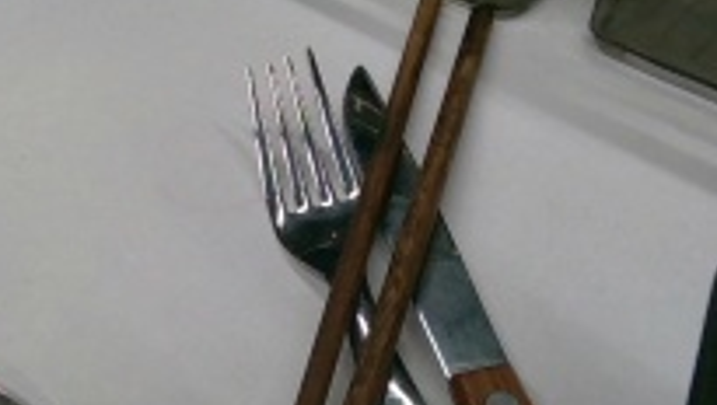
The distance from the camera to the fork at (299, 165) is 7.9 inches.
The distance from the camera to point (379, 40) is 9.4 inches.
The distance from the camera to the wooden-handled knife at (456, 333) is 6.3 inches.
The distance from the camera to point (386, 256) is 7.0 inches.
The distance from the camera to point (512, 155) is 8.0 inches.
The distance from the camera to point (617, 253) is 7.1 inches.
